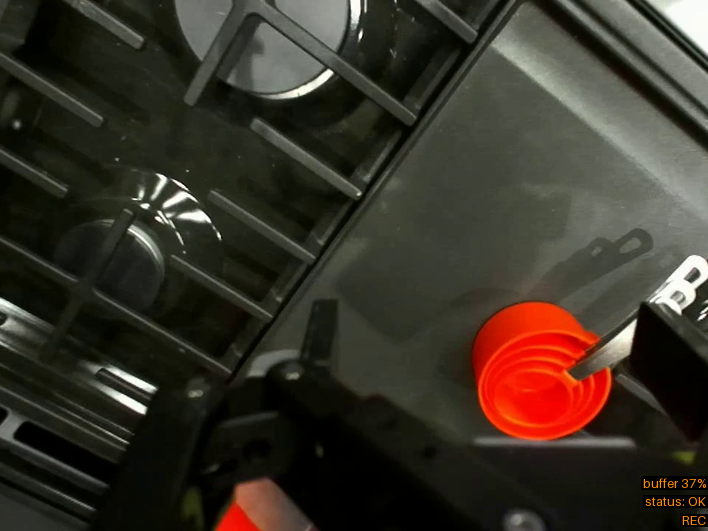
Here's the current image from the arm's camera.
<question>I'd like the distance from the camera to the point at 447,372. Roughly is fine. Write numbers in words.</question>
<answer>Four hundred nine millimetres</answer>
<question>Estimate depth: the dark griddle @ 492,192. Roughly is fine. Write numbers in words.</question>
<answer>Three hundred fifty-seven millimetres</answer>
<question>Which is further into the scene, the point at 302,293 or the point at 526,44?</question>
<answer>The point at 302,293</answer>
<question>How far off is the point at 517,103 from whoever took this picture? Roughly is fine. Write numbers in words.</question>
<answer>Three hundred thirty-five millimetres</answer>
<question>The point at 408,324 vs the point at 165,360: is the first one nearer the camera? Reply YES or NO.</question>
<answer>YES</answer>
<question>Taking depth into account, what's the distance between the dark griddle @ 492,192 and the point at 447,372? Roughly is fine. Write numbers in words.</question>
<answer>One hundred forty-three millimetres</answer>
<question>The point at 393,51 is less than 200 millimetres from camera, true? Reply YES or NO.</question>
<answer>NO</answer>
